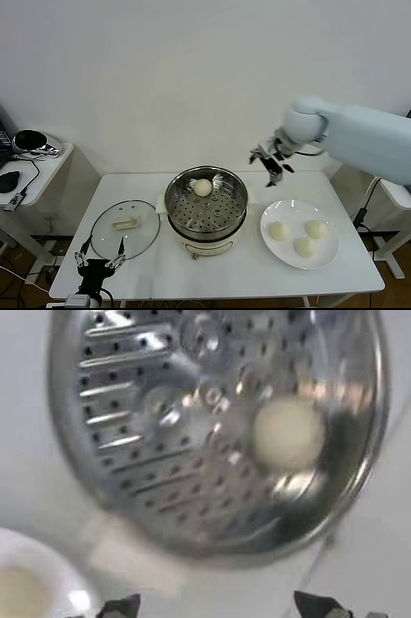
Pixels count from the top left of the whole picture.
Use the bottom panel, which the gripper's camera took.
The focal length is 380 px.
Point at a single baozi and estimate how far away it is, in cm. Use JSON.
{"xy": [288, 428], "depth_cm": 35.7}
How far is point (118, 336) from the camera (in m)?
0.32
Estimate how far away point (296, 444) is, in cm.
35.7
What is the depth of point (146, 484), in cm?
34.6
